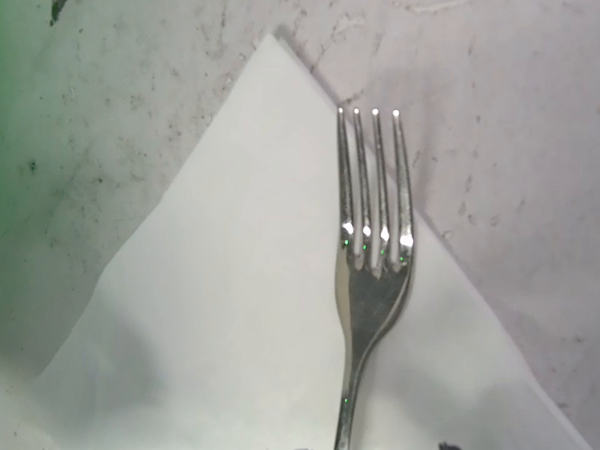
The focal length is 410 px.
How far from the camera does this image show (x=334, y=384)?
12.1 centimetres

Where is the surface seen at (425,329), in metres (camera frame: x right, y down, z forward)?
(0.034, 0.026, 0.104)

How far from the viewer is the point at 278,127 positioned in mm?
128

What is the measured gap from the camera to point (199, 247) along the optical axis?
0.15m

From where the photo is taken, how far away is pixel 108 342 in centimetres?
18.2

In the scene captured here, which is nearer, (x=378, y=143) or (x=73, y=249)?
(x=378, y=143)

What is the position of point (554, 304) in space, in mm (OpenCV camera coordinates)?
(60, 18, 86)

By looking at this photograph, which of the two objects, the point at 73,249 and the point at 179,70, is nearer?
the point at 179,70

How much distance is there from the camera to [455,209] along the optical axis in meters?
0.10

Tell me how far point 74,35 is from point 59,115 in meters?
0.03

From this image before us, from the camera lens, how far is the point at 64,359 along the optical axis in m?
0.20

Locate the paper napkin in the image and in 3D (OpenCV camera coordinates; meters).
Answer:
[225, 295], at (-0.024, 0.023, 0.144)

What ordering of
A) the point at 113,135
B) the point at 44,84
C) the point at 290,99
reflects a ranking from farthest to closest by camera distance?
1. the point at 44,84
2. the point at 113,135
3. the point at 290,99

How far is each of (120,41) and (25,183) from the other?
3.36 inches

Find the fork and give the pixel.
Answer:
(372, 275)

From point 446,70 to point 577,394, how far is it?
0.08 meters

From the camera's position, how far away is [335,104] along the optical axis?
11.7 cm

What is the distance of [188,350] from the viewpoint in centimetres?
15.5

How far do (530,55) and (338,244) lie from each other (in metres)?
0.07
